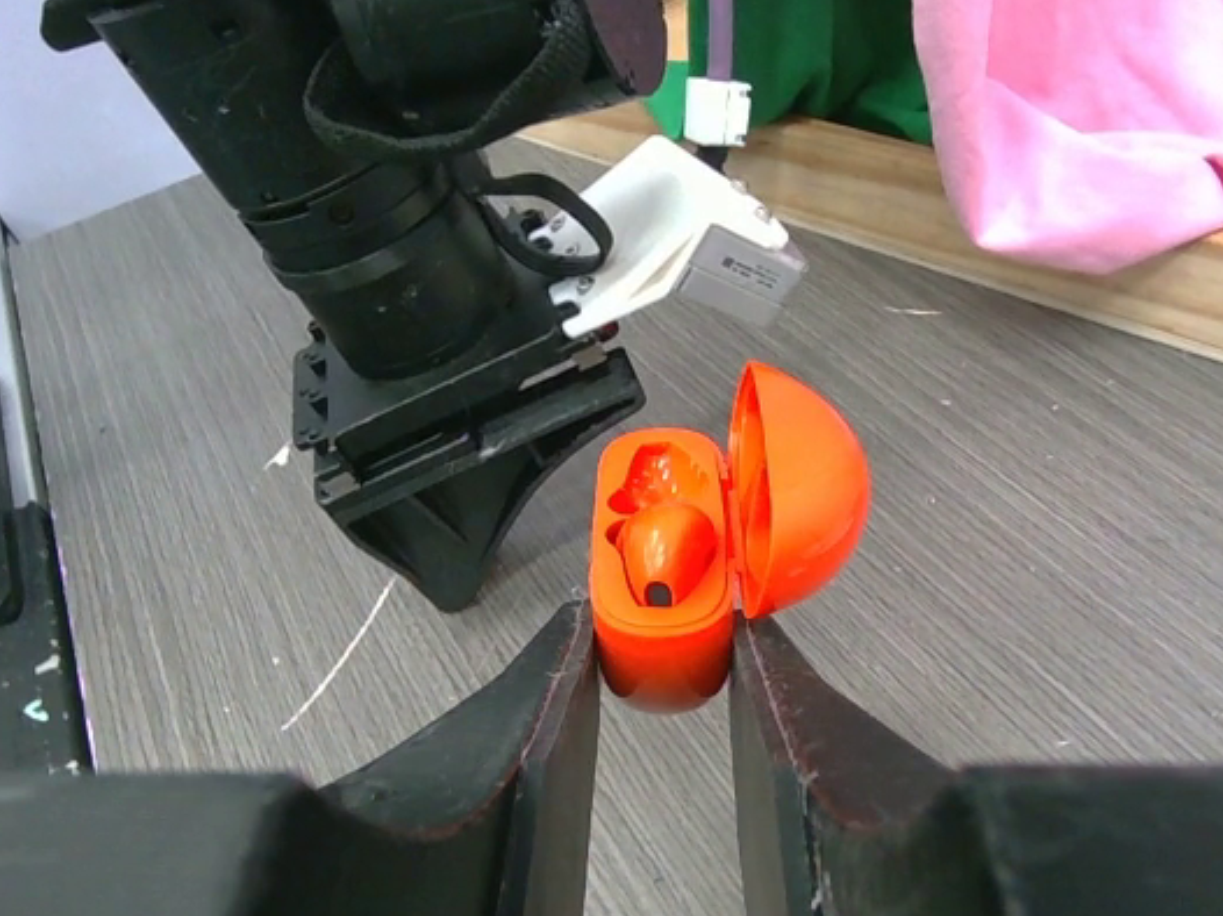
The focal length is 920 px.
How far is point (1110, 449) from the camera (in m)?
0.344
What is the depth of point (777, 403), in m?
0.127
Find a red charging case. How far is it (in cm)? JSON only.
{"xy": [663, 647], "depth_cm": 12.2}
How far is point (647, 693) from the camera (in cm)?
12.9
